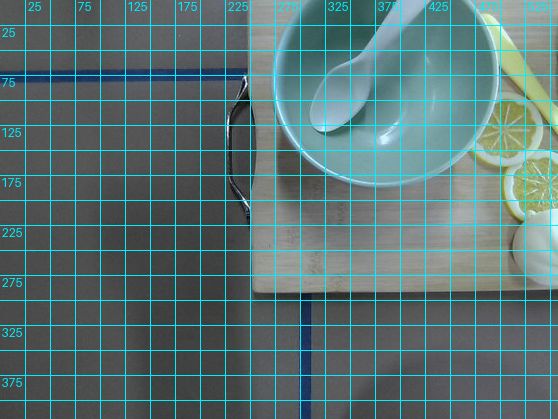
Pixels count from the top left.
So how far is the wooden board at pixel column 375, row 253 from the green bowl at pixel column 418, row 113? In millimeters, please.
111 mm
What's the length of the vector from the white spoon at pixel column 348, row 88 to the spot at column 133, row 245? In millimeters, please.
213 mm
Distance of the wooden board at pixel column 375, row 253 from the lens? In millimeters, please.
320 mm
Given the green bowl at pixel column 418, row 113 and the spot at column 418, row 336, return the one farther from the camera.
The spot at column 418, row 336
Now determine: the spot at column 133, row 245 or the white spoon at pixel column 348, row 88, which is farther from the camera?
The spot at column 133, row 245
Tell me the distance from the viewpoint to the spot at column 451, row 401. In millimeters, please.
333 mm
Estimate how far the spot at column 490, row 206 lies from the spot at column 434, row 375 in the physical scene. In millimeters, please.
146 mm
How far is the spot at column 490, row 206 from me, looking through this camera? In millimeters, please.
317 mm
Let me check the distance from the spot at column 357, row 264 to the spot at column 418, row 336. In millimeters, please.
81 mm
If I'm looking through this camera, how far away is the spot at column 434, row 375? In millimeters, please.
333 mm
